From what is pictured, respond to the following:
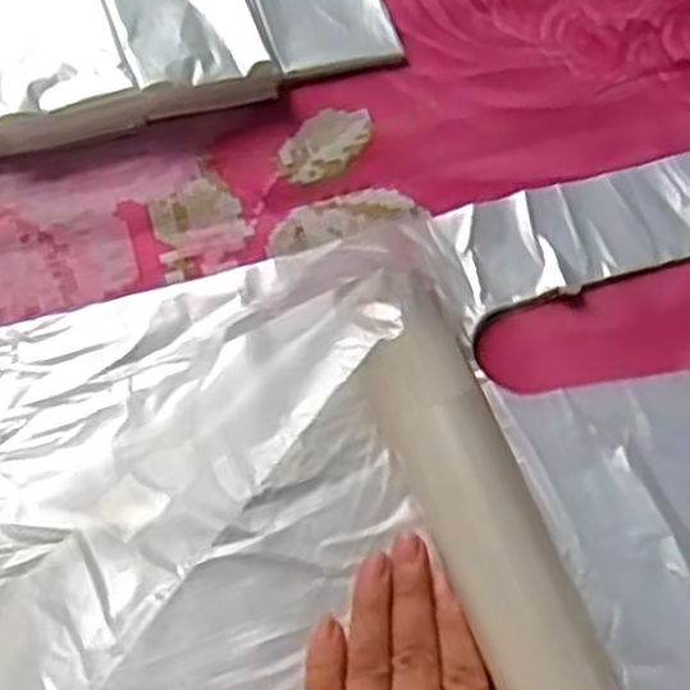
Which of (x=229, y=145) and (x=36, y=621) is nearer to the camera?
(x=36, y=621)

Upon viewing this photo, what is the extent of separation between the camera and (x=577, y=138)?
1.500 ft

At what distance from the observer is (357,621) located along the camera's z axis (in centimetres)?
35.4

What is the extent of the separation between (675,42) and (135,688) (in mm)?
387

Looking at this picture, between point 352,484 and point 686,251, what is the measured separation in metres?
0.183

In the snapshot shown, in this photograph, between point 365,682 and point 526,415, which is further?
point 526,415

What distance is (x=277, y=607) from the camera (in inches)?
14.22

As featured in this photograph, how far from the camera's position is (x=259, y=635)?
0.357 meters

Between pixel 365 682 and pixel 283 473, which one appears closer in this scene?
pixel 365 682

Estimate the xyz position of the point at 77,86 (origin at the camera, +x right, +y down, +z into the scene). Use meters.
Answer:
(-0.118, -0.114, 0.431)

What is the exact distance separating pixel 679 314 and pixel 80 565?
0.861 ft

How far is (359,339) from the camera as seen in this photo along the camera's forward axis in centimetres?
36.0

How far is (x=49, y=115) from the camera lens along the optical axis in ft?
1.407

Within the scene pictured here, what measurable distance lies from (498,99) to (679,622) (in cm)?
24.7

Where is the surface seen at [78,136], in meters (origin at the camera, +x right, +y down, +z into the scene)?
(-0.118, -0.092, 0.434)

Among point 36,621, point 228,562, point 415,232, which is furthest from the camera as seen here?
point 415,232

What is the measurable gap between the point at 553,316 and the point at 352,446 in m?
0.105

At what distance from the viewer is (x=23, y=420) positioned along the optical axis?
0.387 metres

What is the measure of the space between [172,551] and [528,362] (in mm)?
165

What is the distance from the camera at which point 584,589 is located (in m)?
0.368

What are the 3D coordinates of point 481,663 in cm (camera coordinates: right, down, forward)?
(4.7, 10.8, 34.2)

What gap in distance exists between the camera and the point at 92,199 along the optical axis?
435 millimetres

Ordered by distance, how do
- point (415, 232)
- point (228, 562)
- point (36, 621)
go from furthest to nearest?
point (415, 232) → point (228, 562) → point (36, 621)
